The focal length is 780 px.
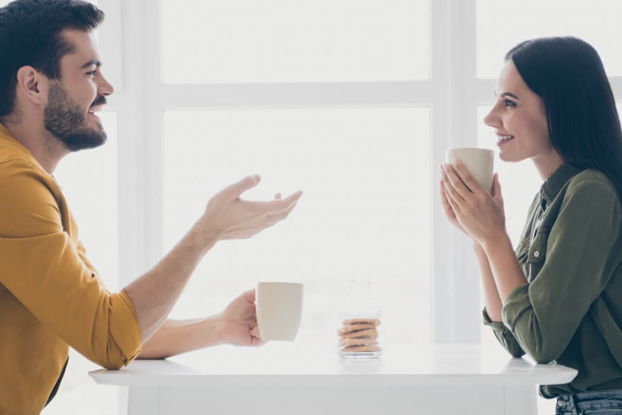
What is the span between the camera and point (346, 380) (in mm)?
1072

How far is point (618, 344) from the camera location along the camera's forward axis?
50.6 inches

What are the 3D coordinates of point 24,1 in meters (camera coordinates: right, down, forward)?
(-0.54, -0.39, 1.47)

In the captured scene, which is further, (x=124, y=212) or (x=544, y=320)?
(x=124, y=212)

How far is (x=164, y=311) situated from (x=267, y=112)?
1.27 m

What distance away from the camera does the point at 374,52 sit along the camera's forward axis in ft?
8.02

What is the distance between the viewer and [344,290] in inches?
95.3

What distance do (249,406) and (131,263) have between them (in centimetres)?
133

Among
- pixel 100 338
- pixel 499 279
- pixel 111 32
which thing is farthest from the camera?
pixel 111 32

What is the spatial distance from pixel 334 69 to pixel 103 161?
0.76m

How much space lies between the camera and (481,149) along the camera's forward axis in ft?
4.77

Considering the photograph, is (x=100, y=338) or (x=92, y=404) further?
(x=92, y=404)

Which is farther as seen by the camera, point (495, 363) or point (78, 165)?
point (78, 165)

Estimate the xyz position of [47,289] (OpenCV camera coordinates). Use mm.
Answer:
(-393, 123, 1152)

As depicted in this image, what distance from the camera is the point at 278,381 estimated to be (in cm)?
107

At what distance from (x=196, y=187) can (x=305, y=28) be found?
0.60 meters

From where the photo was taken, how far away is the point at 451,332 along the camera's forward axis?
2342 millimetres

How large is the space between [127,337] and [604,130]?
91cm

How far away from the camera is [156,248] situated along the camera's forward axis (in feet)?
7.78

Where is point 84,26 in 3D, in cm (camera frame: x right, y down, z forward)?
(-43, -35, 150)

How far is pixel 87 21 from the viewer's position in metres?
1.51

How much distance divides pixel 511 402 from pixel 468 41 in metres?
1.51

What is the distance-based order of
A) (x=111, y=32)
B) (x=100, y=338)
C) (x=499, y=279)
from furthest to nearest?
(x=111, y=32) > (x=499, y=279) > (x=100, y=338)
